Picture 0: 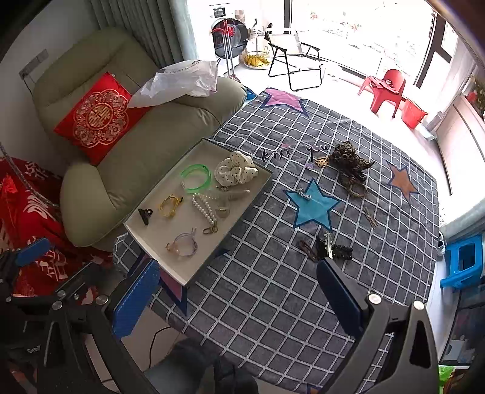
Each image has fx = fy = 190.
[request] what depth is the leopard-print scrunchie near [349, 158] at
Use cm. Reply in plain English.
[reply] The leopard-print scrunchie near [349, 158] appears at a camera distance of 40 cm.
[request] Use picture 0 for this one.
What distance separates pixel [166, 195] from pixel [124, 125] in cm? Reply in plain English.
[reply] The vector from pixel [166, 195] to pixel [124, 125] has a length of 59 cm.
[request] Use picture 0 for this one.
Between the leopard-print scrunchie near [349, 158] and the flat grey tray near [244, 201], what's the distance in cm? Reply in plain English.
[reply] As the crow flies, the leopard-print scrunchie near [349, 158] to the flat grey tray near [244, 201] is 29 cm.
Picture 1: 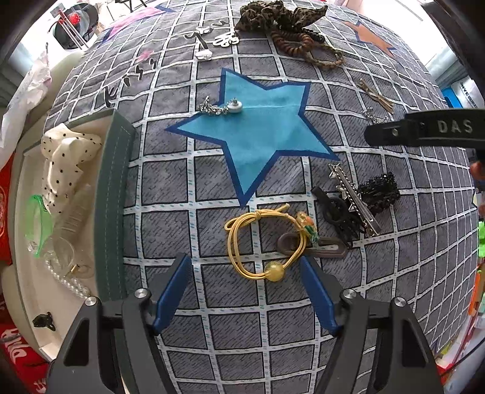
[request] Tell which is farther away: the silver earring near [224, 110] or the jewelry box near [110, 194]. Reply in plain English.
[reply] Of the silver earring near [224, 110] and the jewelry box near [110, 194], the one sitting further away is the silver earring.
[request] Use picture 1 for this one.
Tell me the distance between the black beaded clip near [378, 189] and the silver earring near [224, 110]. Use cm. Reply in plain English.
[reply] The estimated distance from the silver earring near [224, 110] to the black beaded clip near [378, 189] is 15 cm.
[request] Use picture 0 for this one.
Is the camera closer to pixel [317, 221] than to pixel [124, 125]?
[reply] Yes
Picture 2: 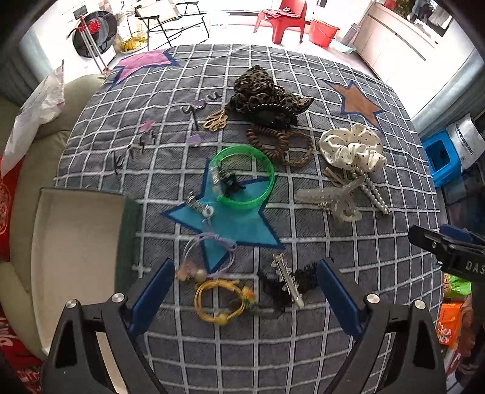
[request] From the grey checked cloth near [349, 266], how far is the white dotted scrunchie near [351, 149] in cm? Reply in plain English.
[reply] A straight line from the grey checked cloth near [349, 266] to the white dotted scrunchie near [351, 149] would be 15 cm long.
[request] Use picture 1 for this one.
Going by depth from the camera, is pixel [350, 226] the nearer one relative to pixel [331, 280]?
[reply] No
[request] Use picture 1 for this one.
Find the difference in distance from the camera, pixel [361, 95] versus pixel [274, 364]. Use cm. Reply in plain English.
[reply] Compared with pixel [274, 364], pixel [361, 95] is farther from the lens by 3 cm.
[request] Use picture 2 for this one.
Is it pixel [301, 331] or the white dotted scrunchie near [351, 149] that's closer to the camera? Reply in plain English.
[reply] Of pixel [301, 331] and the white dotted scrunchie near [351, 149], nearest the camera position is pixel [301, 331].
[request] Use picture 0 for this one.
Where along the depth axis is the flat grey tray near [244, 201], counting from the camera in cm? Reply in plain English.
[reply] The camera depth at the flat grey tray near [244, 201] is 40 cm.
